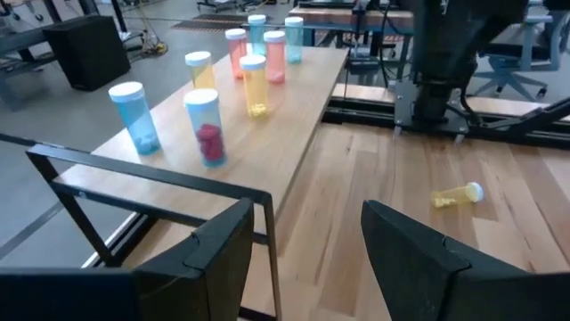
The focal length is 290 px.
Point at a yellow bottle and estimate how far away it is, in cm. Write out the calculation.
Position in the image: (252, 62)
Opposite edges: (252, 55), (257, 117)
Span in pixels = √((257 − 252)² + (117 − 55)²) = 62 px
Physical span ≈ 6.3 cm
Depth = focal length × physical span / span in pixels = 290 × 6.3 / 62 = 29.5 cm
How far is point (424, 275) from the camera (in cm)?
6.8
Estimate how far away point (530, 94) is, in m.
2.033
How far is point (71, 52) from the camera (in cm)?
243.5
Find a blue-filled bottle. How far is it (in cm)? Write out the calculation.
Position in the image: (127, 93)
Opposite edges: (122, 84), (155, 150)
Span in pixels = √((155 − 122)² + (150 − 84)²) = 74 px
Physical span ≈ 6.3 cm
Depth = focal length × physical span / span in pixels = 290 × 6.3 / 74 = 24.7 cm
